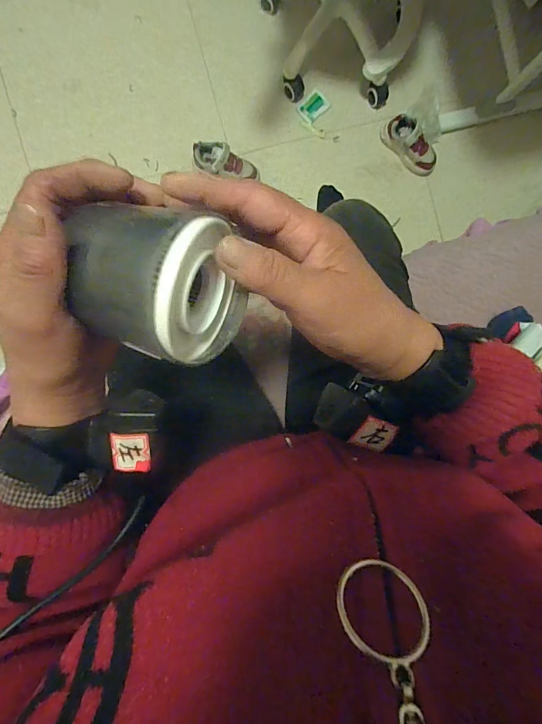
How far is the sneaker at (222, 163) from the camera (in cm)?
103.8
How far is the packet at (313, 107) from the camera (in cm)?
108.9
